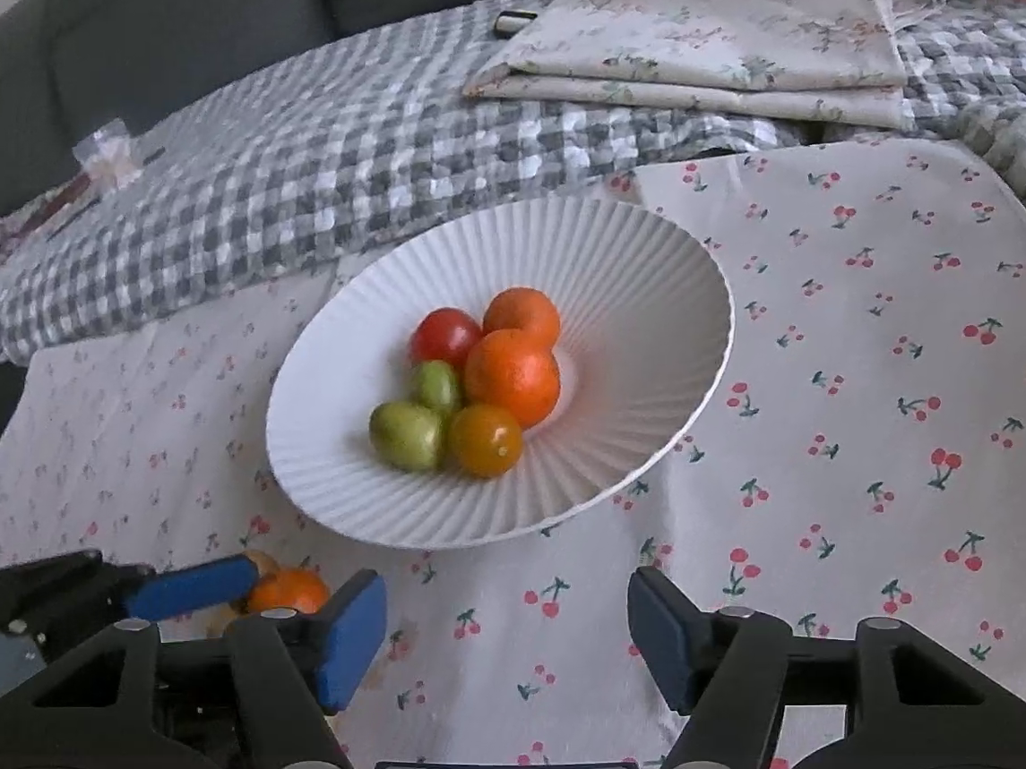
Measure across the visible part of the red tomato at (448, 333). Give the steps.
True span ~ 2.6 cm
Opposite edges: (430, 360), (463, 312)
Span in pixels = sqrt((463 - 430)**2 + (360 - 312)**2) = 58 px
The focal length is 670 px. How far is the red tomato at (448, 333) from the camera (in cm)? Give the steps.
Depth = focal length * true span / span in pixels = 670 * 2.6 / 58 = 30.0 cm
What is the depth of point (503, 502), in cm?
24.0
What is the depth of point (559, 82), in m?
0.403
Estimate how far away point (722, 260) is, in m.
0.324
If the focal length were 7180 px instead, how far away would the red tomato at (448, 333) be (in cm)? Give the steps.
Depth = focal length * true span / span in pixels = 7180 * 2.6 / 58 = 321.9 cm
